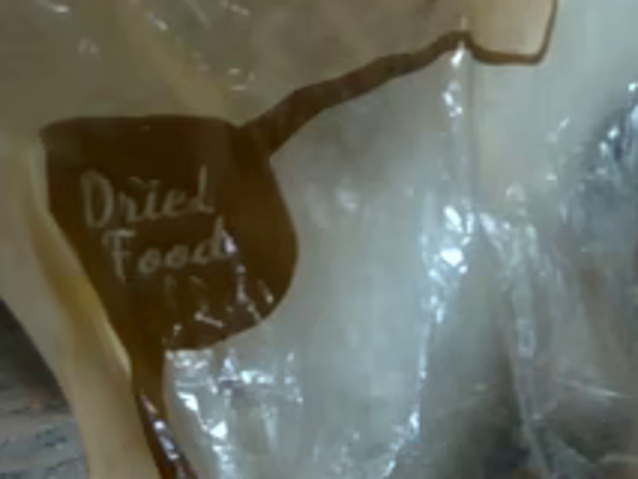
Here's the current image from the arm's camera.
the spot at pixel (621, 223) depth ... 9.6 centimeters.
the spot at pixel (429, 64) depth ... 7.7 centimeters.
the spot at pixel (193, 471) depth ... 8.9 centimeters.
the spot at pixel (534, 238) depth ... 9.6 centimeters.
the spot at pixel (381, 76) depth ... 7.6 centimeters.
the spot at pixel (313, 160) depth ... 7.8 centimeters.
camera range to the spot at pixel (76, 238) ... 7.8 centimeters.
